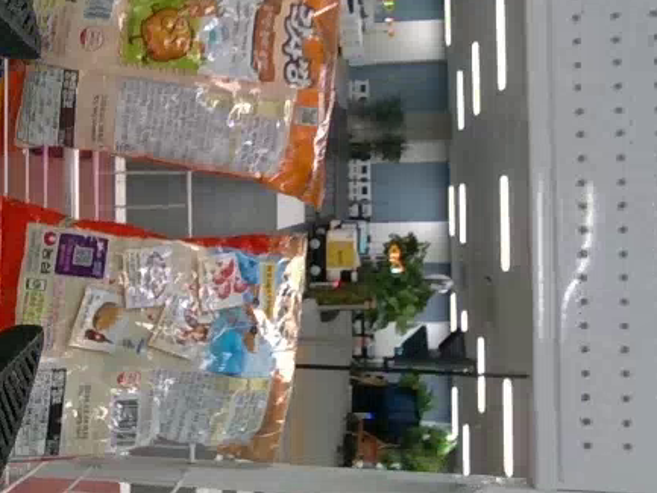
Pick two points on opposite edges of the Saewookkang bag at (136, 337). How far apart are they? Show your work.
Physical size ≈ 14.6 cm
Opposite edges: (124, 451), (147, 233)
Size in pixels = √((147 - 124)² + (451 - 233)²) = 219 px
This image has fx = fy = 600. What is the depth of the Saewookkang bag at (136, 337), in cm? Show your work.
Distance = focal length × physical size / size in pixels = 600 × 14.6 / 219 = 40.0 cm
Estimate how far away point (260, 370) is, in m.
0.41
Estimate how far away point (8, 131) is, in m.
0.39
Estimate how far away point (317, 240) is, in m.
6.99
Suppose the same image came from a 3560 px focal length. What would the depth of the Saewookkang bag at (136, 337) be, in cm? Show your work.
Distance = focal length × physical size / size in pixels = 3560 × 14.6 / 219 = 237.3 cm
